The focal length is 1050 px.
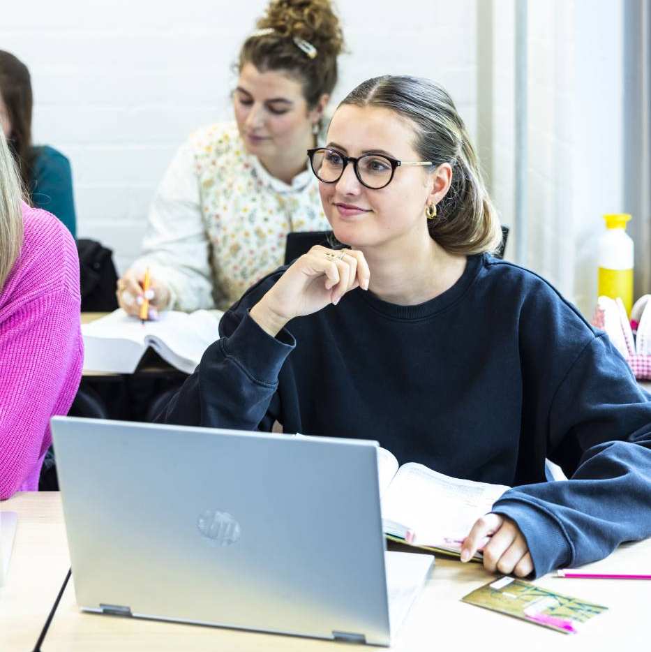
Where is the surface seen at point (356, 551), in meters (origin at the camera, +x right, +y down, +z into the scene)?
(0.03, 0.21, 0.99)

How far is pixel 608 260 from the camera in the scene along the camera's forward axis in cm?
240

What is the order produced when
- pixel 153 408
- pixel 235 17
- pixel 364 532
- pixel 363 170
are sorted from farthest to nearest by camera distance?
pixel 235 17 → pixel 153 408 → pixel 363 170 → pixel 364 532

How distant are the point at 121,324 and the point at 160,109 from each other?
129cm

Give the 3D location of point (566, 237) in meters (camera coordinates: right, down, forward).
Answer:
(0.61, -0.22, 2.65)

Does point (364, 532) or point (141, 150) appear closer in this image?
point (364, 532)

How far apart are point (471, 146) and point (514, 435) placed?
48cm

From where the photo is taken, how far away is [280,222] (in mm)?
2846

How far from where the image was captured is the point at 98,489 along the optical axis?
1.05 meters

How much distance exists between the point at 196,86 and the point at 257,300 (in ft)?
6.60

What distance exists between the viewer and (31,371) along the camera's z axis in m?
1.50

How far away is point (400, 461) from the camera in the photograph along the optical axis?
160cm

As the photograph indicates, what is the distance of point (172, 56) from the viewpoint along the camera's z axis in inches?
136

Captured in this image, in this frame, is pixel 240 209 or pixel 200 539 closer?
pixel 200 539

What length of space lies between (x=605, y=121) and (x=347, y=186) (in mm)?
1200

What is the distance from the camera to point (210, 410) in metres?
1.49

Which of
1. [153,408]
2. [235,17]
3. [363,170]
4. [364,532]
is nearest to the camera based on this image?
[364,532]

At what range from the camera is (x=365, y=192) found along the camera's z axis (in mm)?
1554

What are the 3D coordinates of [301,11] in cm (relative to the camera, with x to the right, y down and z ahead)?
(-6, -86, 286)

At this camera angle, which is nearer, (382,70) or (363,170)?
(363,170)

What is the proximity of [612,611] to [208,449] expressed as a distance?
1.54ft

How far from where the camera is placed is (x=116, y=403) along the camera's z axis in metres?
2.51

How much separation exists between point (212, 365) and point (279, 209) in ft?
4.64
